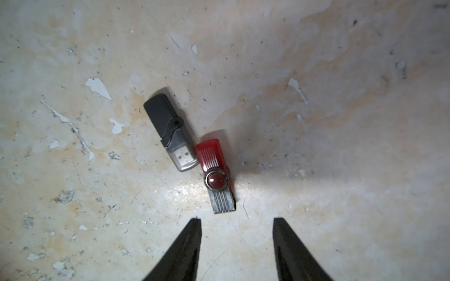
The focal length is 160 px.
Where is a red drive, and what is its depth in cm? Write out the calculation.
Position in the image: (208, 150)
Edge pixels: (206, 140), (226, 211)
Apparent size = √((226 − 206)² + (211 − 140)²) = 74 px
Actual size ≈ 5.4 cm
Depth = focal length × actual size / apparent size = 160 × 5.4 / 74 = 11.7 cm
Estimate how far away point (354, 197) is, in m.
0.121
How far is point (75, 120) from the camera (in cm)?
12.6
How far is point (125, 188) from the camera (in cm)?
13.6
